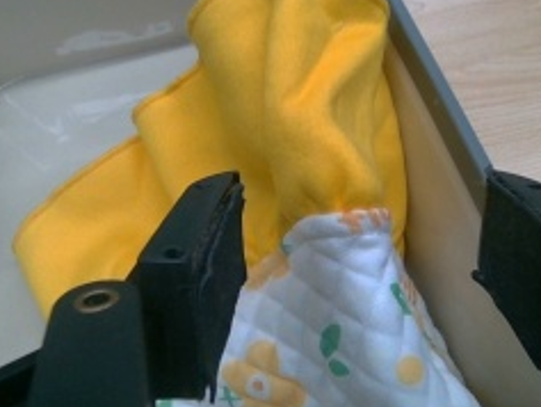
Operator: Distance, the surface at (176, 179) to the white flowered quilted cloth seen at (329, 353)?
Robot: 84 millimeters.
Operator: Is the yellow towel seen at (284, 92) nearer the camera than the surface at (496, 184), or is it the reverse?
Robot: The surface at (496, 184).
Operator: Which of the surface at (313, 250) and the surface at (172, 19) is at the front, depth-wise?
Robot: The surface at (313, 250).
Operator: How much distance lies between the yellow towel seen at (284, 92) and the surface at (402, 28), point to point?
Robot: 57 millimeters.
